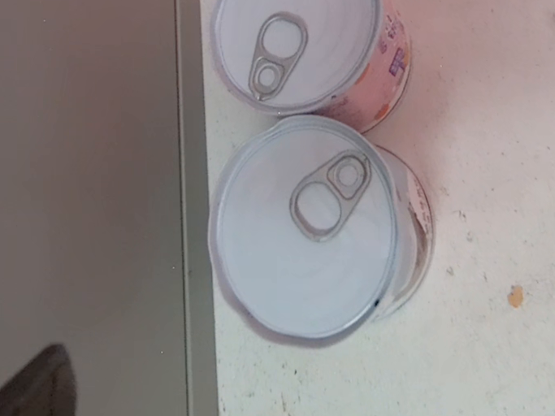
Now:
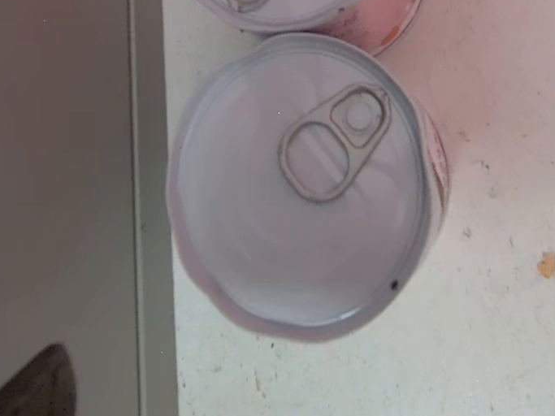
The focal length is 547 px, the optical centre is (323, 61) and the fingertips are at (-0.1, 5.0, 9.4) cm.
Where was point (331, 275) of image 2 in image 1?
[330, 296]
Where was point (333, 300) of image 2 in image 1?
[332, 316]
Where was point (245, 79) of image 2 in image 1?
[265, 150]
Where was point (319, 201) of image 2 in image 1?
[320, 240]
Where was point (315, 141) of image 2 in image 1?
[316, 195]
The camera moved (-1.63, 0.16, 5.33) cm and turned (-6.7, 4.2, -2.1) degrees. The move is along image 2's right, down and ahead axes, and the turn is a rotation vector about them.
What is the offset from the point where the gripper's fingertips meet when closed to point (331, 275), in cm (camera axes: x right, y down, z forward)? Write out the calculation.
Same point in image 1: (330, 296)
Lens distortion: small, but non-square pixels can throw off triangulation
Depth by eye ≈ 14.0 cm
Right of the camera ≈ 0.2 cm
Down from the camera ≈ 5.1 cm
Offset = (right, down, depth) − fingertips = (0.2, 5.1, 14.0) − (-0.1, 5.0, 9.4) = (0.3, 0.1, 4.6) cm
Between the fingers? no
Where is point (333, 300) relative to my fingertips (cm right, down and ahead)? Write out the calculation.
Same point in image 1: (332, 316)
Lens distortion: small, but non-square pixels can throw off triangulation
Depth by eye ≈ 13.9 cm
Right of the camera ≈ 0.3 cm
Down from the camera ≈ 5.7 cm
Offset = (right, down, depth) − fingertips = (0.3, 5.7, 13.9) − (-0.1, 5.0, 9.4) = (0.4, 0.7, 4.5) cm
Between the fingers? no
